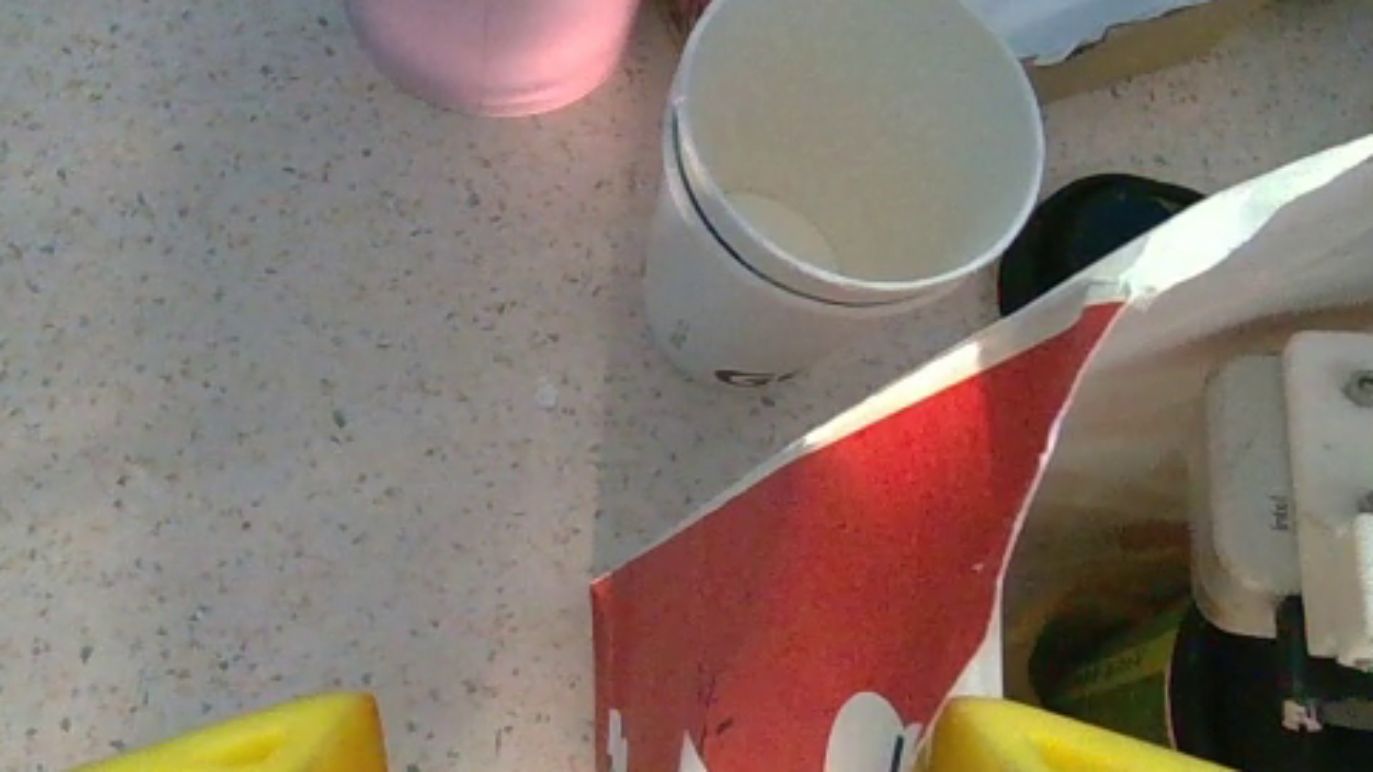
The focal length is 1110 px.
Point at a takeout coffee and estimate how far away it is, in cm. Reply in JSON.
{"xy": [853, 166], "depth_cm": 32.3}
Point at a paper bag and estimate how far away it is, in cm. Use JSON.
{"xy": [810, 693], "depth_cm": 12.2}
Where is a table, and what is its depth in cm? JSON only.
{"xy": [72, 291], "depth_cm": 33.9}
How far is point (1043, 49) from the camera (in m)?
0.391
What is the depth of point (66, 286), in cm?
33.9
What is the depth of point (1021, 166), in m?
0.261
